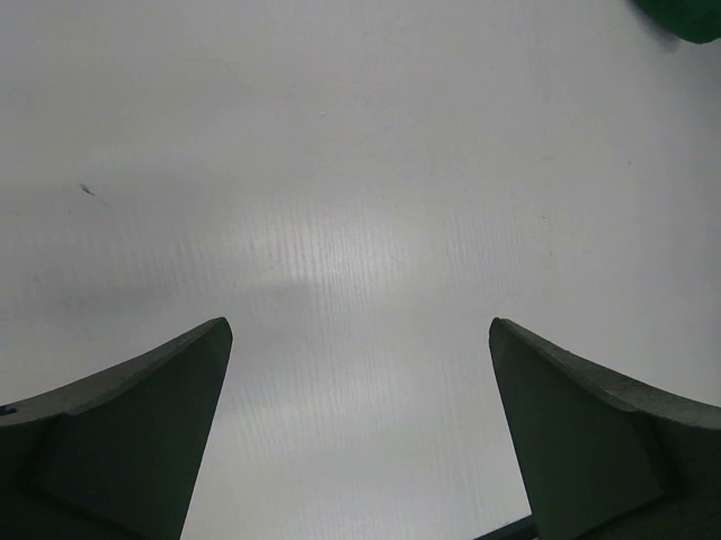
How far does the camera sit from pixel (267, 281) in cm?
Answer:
25.5
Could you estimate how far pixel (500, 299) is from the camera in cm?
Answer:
31.1
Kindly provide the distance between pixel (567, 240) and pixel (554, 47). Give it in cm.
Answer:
14.1
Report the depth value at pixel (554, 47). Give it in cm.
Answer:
31.5
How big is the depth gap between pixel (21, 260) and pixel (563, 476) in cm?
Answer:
11.9
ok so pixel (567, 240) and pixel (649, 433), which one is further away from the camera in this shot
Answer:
pixel (567, 240)
